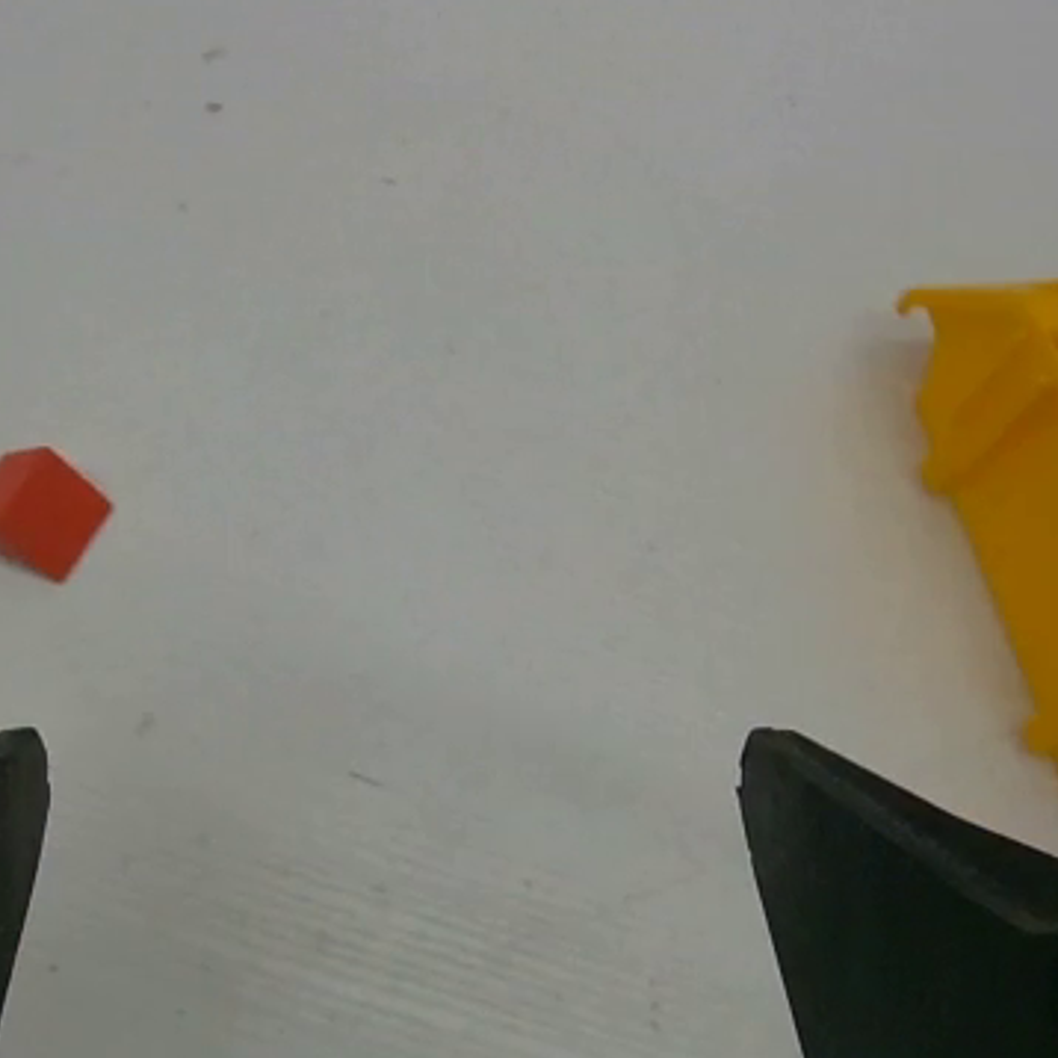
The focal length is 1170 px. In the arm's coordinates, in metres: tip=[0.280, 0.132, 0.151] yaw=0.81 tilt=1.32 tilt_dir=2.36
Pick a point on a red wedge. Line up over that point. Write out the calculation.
Red wedge: at (28, 512)
Where the gripper would land: (356, 936)
Offset right in the image ≈ -0.093 m
Offset up in the image ≈ 0.108 m
Image right, in the arm's axes = (cos(yaw), sin(yaw)) = (cos(0.81), sin(0.81)) = (0.689, 0.724)
Image up, in the arm's axes = (-sin(yaw), cos(yaw)) = (-0.724, 0.689)
Move = offset right × image right + offset up × image up = -0.093 × (0.689, 0.724) + 0.108 × (-0.724, 0.689) = (-0.142, 0.007) m
Goal = tip + move = (0.280, 0.132) + (-0.142, 0.007) = (0.138, 0.139) m
Length of the move = √((-0.142)² + 0.007²) = 0.142 m
Lined up already (within 0.02 m)? 0.142 ≥ 0.02, so no
